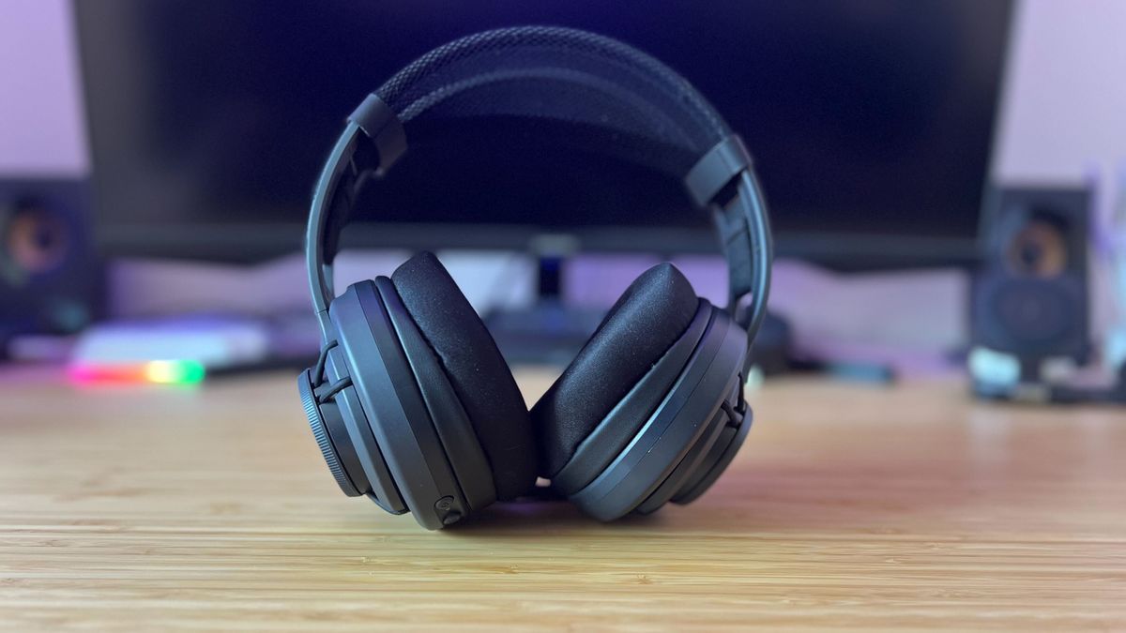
Width-wise, the headset headband comes in at 167 millimetres.
Width-wise, the headband adjustment slider near (381, 130) comes in at 16 millimetres.
Width-wise, the black over-ear headphone comes in at 178 millimetres.
The estimated length of the black ear cushion near (472, 369) is 98 millimetres.
The black over-ear headphone has a depth from the camera of 393 millimetres.
